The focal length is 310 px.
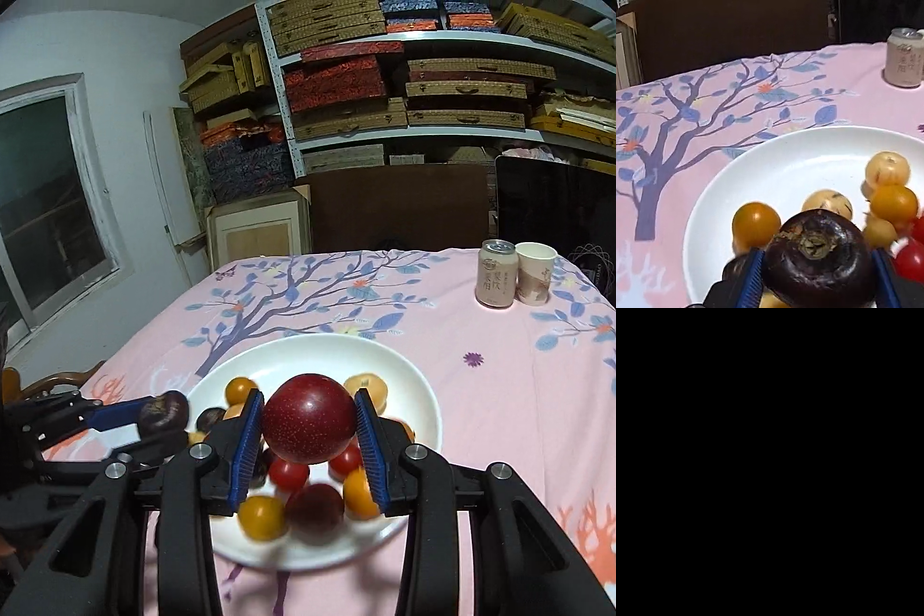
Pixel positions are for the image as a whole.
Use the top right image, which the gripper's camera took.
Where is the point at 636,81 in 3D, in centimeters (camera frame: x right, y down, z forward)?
(-56.8, -31.2, 117.6)

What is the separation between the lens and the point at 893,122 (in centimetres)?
37.9

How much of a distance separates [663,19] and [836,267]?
4.251 ft

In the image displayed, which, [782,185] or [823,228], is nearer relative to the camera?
[823,228]

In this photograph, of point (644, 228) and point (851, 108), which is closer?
point (644, 228)

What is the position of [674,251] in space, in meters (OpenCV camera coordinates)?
(-0.087, 0.083, 0.251)

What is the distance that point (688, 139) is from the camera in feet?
1.272

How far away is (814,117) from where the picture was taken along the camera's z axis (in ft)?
1.322

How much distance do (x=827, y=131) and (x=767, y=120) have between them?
0.396ft

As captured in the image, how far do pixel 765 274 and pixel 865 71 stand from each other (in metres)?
0.483

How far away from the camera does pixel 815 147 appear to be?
307 millimetres

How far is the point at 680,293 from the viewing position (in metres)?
0.216

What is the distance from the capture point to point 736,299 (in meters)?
0.084

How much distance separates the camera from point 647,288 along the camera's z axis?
0.220m

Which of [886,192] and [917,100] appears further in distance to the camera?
[917,100]

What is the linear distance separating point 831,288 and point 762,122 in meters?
0.326

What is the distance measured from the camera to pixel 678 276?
0.753ft
